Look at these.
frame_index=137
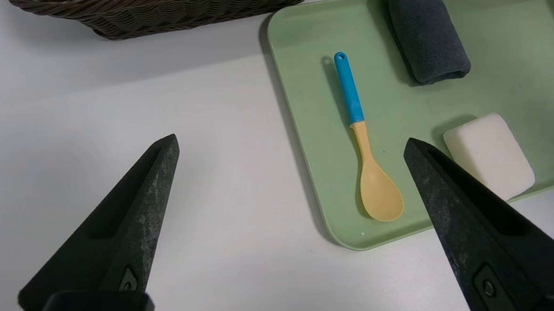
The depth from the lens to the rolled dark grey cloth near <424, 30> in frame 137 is 32 centimetres.
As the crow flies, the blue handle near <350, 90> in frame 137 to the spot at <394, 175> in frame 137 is 10 centimetres.
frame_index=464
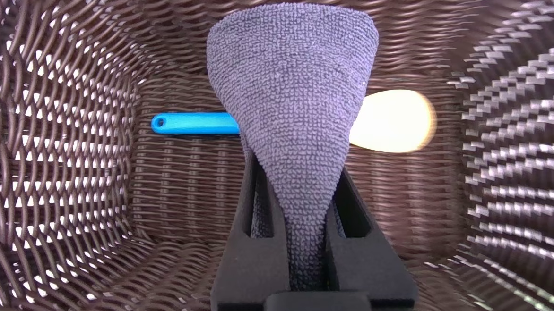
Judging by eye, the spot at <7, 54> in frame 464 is 14 centimetres from the camera.
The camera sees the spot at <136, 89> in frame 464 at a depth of 22 centimetres.
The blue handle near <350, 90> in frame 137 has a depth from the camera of 32 centimetres.
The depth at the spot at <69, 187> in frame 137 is 27 centimetres.
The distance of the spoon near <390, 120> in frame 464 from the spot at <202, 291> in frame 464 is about 16 centimetres.
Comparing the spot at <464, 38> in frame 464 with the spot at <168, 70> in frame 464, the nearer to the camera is the spot at <464, 38> in frame 464.
